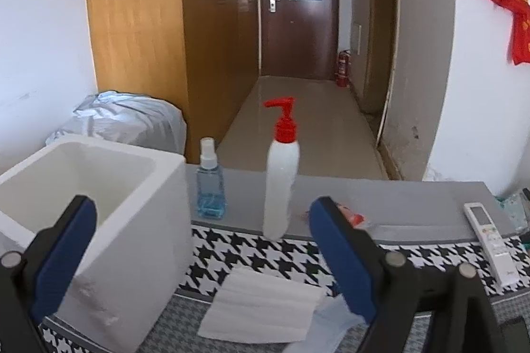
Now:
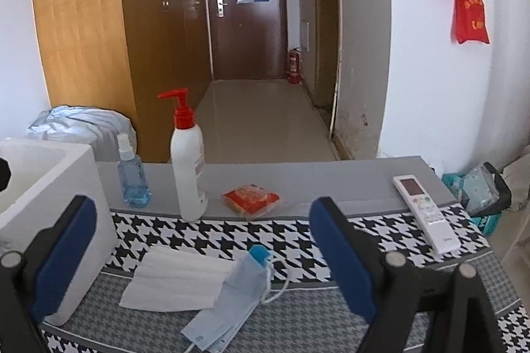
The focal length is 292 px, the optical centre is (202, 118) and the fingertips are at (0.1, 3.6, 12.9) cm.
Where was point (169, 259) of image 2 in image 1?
[254, 284]
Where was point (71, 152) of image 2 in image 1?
[162, 163]
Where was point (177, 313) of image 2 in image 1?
[263, 346]
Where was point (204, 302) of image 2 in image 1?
[294, 334]
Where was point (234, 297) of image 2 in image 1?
[323, 328]
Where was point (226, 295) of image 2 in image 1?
[316, 326]
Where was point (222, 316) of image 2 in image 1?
[311, 348]
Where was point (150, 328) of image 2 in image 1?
out of view
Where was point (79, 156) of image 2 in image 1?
[169, 168]
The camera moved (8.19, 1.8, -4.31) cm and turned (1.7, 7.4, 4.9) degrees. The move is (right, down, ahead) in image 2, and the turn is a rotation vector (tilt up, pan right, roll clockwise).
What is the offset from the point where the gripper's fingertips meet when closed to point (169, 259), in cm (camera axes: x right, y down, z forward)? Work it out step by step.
Same point in image 1: (254, 284)
Lens distortion: too large to triangulate
Estimated depth ≈ 34.6 cm
Right of the camera ≈ -4.2 cm
Down from the camera ≈ 18.4 cm
From the fingertips = (right, down, depth) − fingertips = (-4.2, 18.4, 34.6) − (0.1, 3.6, 12.9) = (-4.3, 14.8, 21.7) cm
Between the fingers? no
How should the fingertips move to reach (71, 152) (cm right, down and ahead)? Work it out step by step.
Same point in image 1: (162, 163)
Lens distortion: too large to triangulate
Estimated depth ≈ 31.8 cm
Right of the camera ≈ -15.4 cm
Down from the camera ≈ 3.9 cm
From the fingertips = (right, down, depth) − fingertips = (-15.4, 3.9, 31.8) − (0.1, 3.6, 12.9) = (-15.5, 0.3, 18.9) cm
Between the fingers? no
